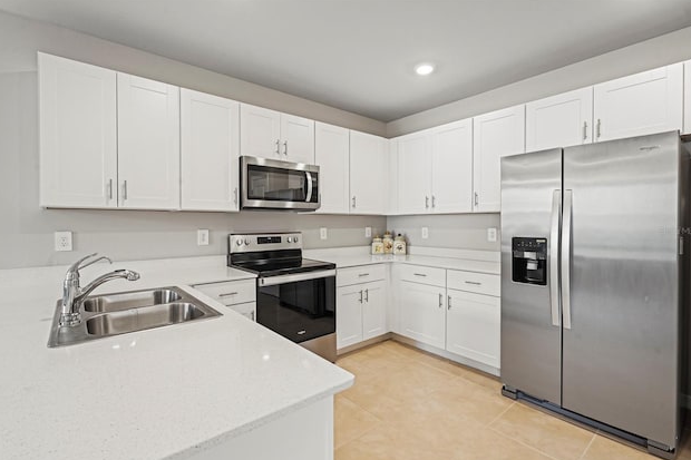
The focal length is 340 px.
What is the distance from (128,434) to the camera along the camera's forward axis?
62 centimetres

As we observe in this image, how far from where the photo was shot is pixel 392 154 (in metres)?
3.86

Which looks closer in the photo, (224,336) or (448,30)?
(224,336)

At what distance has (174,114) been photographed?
2.41 metres

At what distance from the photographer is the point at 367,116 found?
161 inches

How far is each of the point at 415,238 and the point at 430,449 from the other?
2.37 meters

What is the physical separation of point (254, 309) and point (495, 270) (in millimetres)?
1952

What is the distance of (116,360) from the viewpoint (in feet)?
3.12

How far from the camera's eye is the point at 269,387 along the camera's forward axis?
803 mm

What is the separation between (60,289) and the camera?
6.49 feet

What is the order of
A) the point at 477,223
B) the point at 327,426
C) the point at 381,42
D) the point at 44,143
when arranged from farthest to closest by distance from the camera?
the point at 477,223, the point at 381,42, the point at 44,143, the point at 327,426

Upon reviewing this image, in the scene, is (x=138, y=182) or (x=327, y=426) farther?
(x=138, y=182)

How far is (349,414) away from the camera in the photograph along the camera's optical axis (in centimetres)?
224

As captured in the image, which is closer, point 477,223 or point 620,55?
point 620,55

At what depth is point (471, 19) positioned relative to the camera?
2.15 m

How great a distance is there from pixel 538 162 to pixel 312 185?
69.1 inches

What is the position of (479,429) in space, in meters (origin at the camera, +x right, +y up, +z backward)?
(0.82, -1.23, -2.09)

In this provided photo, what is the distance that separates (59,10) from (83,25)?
0.15 m

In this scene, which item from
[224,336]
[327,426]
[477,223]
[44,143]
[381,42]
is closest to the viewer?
[327,426]

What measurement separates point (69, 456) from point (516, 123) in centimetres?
318

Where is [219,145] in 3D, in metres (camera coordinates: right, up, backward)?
(-0.98, 0.65, -2.61)

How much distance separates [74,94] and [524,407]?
3533 millimetres

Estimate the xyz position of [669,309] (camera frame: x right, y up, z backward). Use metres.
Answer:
(1.71, -0.42, -1.81)
